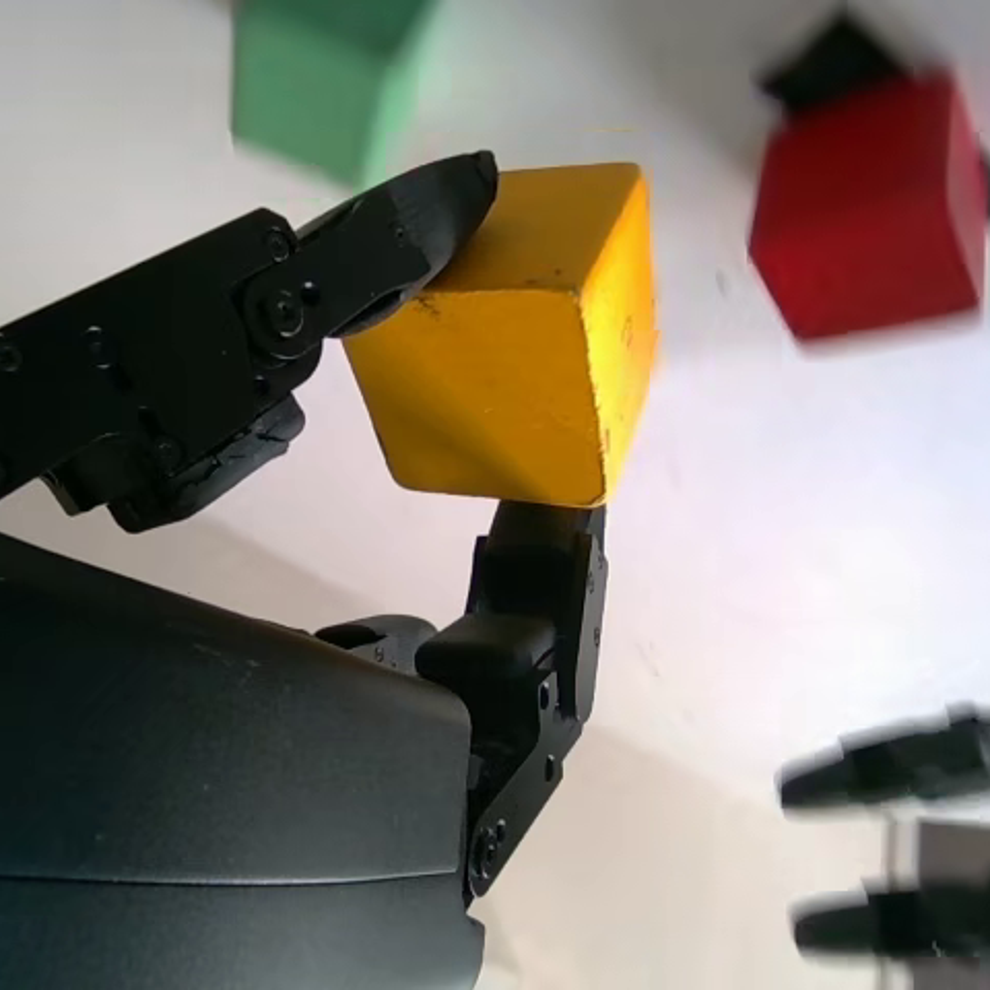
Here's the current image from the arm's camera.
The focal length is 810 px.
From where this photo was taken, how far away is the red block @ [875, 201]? about 19.5 cm
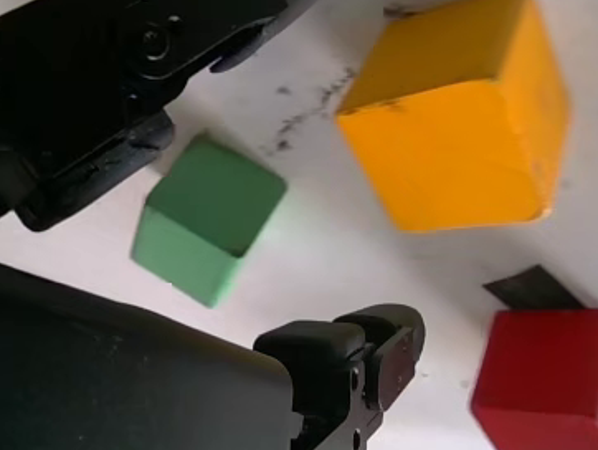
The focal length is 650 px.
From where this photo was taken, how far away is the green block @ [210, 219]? about 26.1 cm
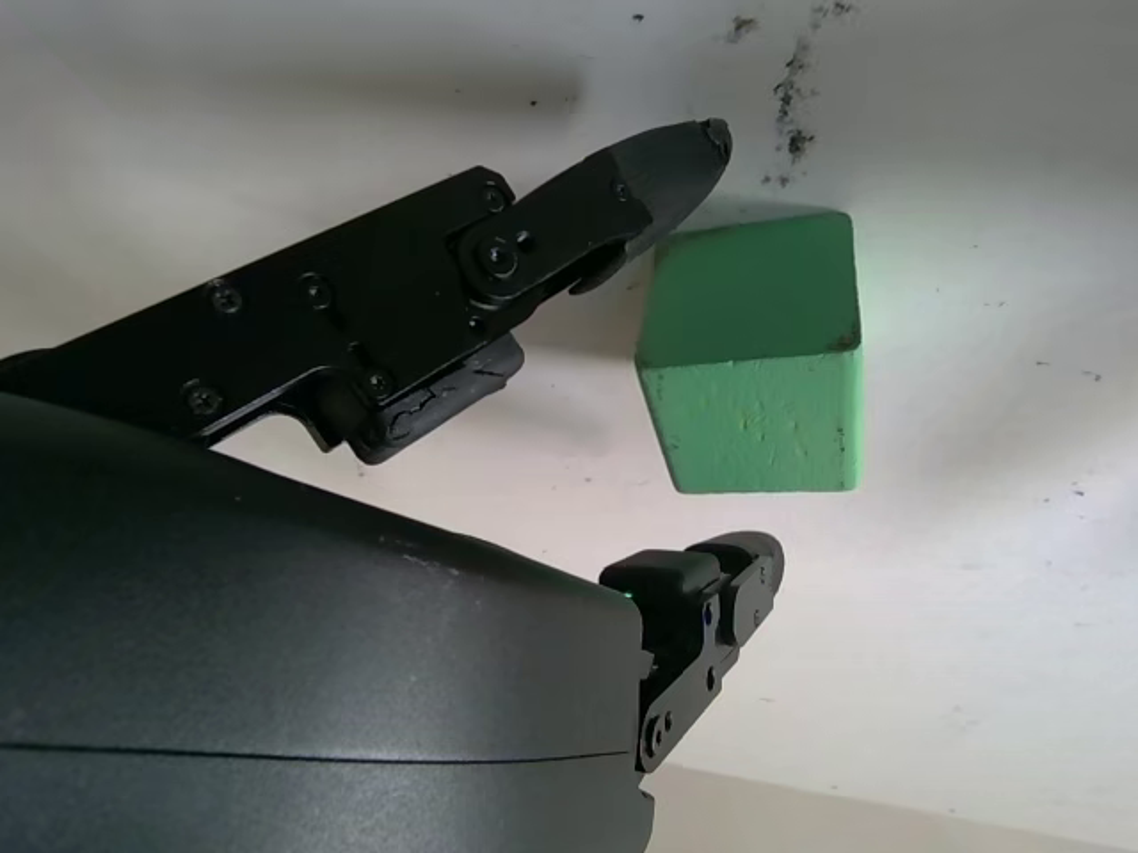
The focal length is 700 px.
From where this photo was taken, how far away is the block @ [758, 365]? about 14.5 cm
